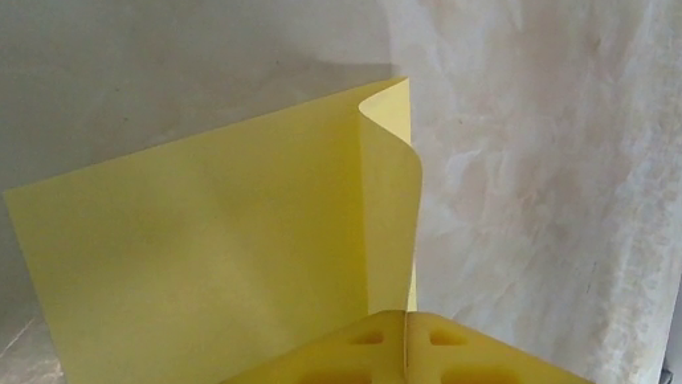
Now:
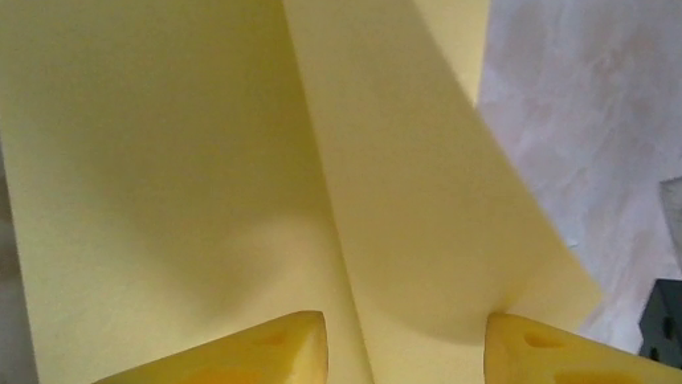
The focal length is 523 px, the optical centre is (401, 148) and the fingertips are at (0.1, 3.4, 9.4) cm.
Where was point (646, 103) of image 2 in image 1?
[565, 228]
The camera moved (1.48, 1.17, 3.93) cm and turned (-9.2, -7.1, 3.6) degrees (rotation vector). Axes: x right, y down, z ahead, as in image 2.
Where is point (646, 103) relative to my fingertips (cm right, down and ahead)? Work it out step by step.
In image 1: (565, 228)
Lens distortion: small
Corrected for the turn = (565, 228) rotated by (9.2, 7.1, -3.6) degrees = (640, 132)
Disparity in y = 132 − 103 = 29 px
Pixels from centre = 132 − 148 = -16 px
Depth = (focal length × move down − pixels from centre × move ahead) ÷ disparity = (523 × 1.17 − (-16) × 3.93) ÷ 29 = (611.91 − (-62.88)) ÷ 29 = 674.79 ÷ 29 = 23.3 cm
Right of the camera = (x − centre x) × depth ÷ focal length = (646 − 401) × 23.3 ÷ 523 = 10.9 cm
Down from the camera = (y − centre y) × depth ÷ focal length = (103 − 148) × 23.3 ÷ 523 = -2.0 cm
From the fingertips = (right, down, depth) − fingertips = (10.9, -2.0, 23.3) − (0.1, 3.4, 9.4) = (10.8, -5.4, 13.9) cm
Between the fingers? no
